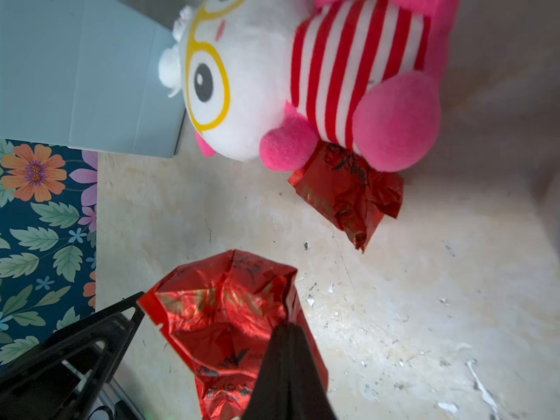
Please tell me the depth of point x=442, y=394 as seen from the camera. (in millimetres)
159
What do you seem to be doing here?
Picking up crinkled wrappers
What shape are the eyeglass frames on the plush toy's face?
Round
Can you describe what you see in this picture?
A black gripper is at a crinkled red packet on a pale, worn surface, with another red packet lying beneath a pink and white plush toy, a light blue-grey box and a floral fabric nearby.
Along the viewing direction, how far away is the held red tea bag @ x=226, y=291 in millimetres?
102
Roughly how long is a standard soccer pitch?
About 105 metres
